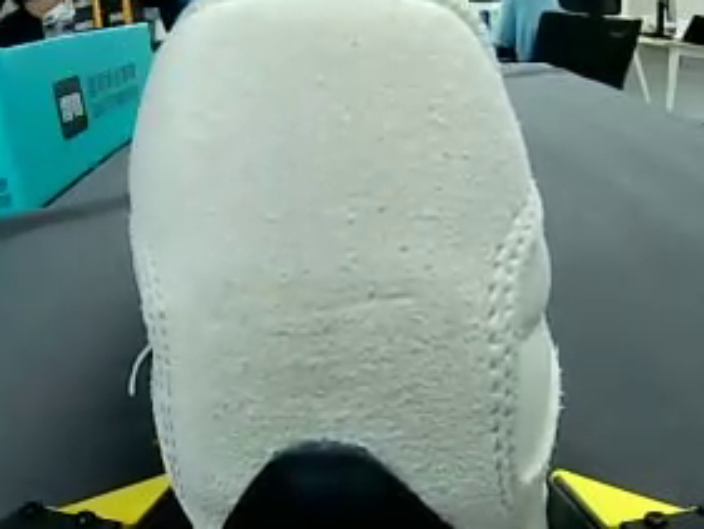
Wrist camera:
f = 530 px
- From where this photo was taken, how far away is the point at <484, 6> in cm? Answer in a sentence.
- It's about 266.5 centimeters away.
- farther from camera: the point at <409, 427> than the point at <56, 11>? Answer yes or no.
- no
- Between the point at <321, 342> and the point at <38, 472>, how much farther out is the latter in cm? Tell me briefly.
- Roughly 7.1 centimeters.
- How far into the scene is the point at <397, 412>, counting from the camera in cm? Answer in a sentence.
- It's 6.9 centimeters away.
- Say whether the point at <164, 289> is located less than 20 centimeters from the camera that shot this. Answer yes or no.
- yes
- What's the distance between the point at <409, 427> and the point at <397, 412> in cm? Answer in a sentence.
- It's about 0.3 centimeters.
